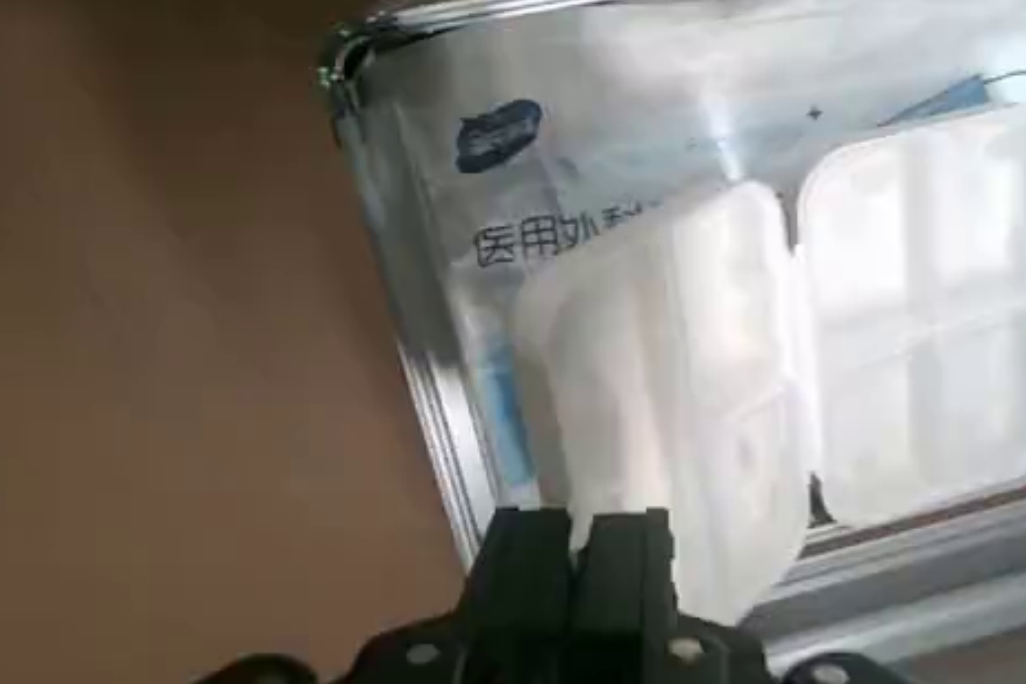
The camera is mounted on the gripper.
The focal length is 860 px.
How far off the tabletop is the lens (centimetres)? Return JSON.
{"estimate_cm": 30.5}
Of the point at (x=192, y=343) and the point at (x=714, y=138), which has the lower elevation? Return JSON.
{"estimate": "point at (x=192, y=343)"}
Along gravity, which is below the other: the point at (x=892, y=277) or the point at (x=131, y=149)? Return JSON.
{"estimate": "point at (x=131, y=149)"}
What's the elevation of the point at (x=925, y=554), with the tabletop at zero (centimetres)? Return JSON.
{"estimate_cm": 12.4}
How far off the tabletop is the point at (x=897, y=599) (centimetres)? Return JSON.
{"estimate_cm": 12.4}
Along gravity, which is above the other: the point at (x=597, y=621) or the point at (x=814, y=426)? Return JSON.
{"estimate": "point at (x=597, y=621)"}
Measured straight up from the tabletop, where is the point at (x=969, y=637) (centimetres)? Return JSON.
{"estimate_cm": 13.3}
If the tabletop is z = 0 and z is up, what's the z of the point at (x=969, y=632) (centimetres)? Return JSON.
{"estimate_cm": 13.2}
